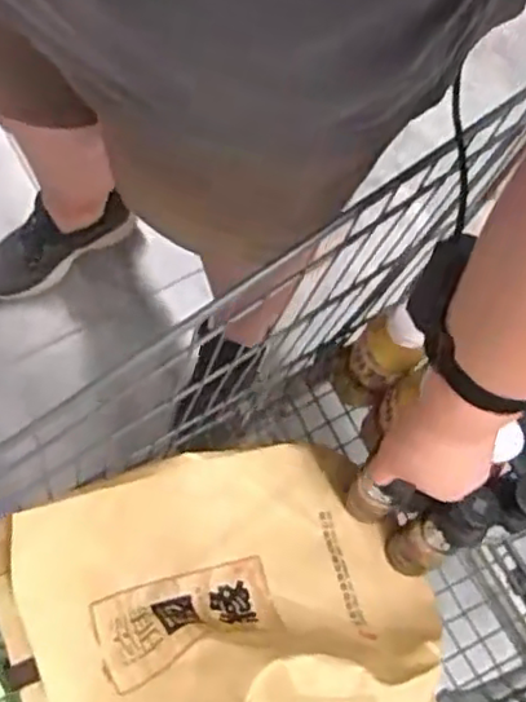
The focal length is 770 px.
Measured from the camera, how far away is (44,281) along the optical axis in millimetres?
1316

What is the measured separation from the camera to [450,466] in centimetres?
56.3

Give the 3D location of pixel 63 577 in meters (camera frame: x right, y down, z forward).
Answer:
(-0.171, 0.194, 0.647)

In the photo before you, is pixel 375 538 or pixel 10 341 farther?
pixel 10 341

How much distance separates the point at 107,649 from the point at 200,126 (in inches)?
18.03

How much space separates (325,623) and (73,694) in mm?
246

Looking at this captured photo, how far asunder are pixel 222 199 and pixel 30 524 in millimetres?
306

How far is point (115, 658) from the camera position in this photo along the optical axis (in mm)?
660

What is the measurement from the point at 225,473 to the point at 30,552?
218mm

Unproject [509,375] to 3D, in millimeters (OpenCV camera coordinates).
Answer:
(140, 15, 447)

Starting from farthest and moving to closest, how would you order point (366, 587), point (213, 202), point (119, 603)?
point (366, 587) → point (119, 603) → point (213, 202)

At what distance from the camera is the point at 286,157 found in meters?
0.469

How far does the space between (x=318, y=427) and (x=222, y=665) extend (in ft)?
0.946

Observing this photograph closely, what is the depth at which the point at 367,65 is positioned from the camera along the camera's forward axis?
0.391 meters

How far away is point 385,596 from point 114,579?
0.273 m

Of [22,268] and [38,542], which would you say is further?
[22,268]

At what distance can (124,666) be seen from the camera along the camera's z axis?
2.163 feet

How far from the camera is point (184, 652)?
0.667 metres

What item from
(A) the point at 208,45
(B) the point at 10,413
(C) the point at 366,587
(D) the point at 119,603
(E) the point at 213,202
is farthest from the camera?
(B) the point at 10,413

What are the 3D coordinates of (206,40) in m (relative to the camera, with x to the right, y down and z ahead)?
(-0.027, -0.146, 0.371)

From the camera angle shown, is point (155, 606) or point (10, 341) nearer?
point (155, 606)

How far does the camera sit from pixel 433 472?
571 mm

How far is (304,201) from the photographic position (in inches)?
21.96
